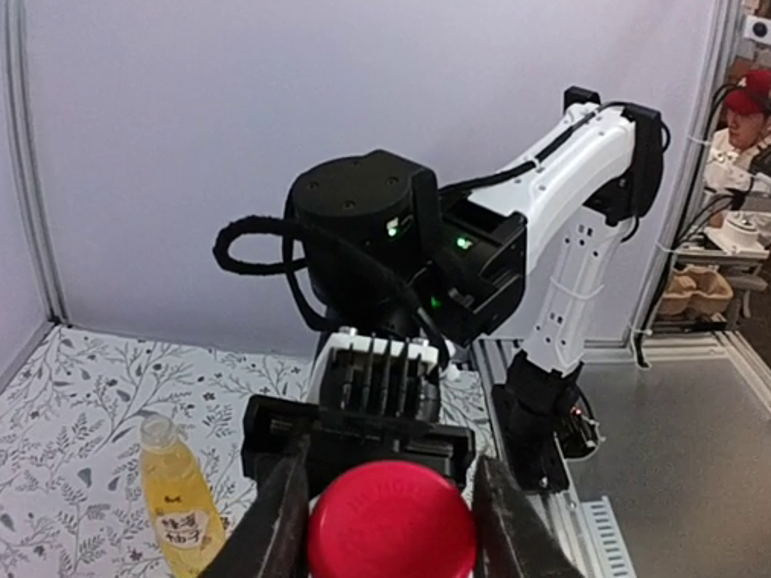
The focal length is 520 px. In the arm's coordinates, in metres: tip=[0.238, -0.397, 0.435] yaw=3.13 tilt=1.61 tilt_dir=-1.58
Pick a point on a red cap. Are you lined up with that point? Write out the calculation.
Red cap: at (390, 528)
Where the gripper would land if lowered straight down: (389, 480)
Gap right in the picture ≈ 0.000 m
Gap up in the picture ≈ -0.013 m
Picture right, in the arm's axes = (cos(yaw), sin(yaw)) = (cos(3.13), sin(3.13)) = (-1.000, 0.012)
Picture up, in the arm's axes = (-sin(yaw), cos(yaw)) = (-0.012, -1.000)
Move = gap right × picture right + gap up × picture up = 0.000 × (-1.000, 0.012) + (-0.013) × (-0.012, -1.000) = (0.000, 0.013) m
Goal = tip + move = (0.238, -0.397) + (0.000, 0.013) = (0.238, -0.384) m
Distance to move = √(0.000² + 0.013²) = 0.013 m
Lined up (within 0.02 m)? 0.013 < 0.02, so yes
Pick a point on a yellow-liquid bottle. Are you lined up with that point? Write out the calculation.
Yellow-liquid bottle: at (185, 517)
Where the gripper would land if lowered straight down: (389, 480)
Gap right in the picture ≈ -0.144 m
Gap up in the picture ≈ 0.167 m, after correcting for the viewing angle (in raw pixels, the point is below the landing spot)
Picture right, in the arm's axes = (cos(yaw), sin(yaw)) = (cos(3.13), sin(3.13)) = (-1.000, 0.012)
Picture up, in the arm's axes = (-sin(yaw), cos(yaw)) = (-0.012, -1.000)
Move = gap right × picture right + gap up × picture up = -0.144 × (-1.000, 0.012) + 0.167 × (-0.012, -1.000) = (0.142, -0.169) m
Goal = tip + move = (0.238, -0.397) + (0.142, -0.169) = (0.380, -0.566) m
Distance to move = √(0.142² + (-0.169)²) = 0.221 m
Lined up (within 0.02 m)? 0.221 ≥ 0.02, so no
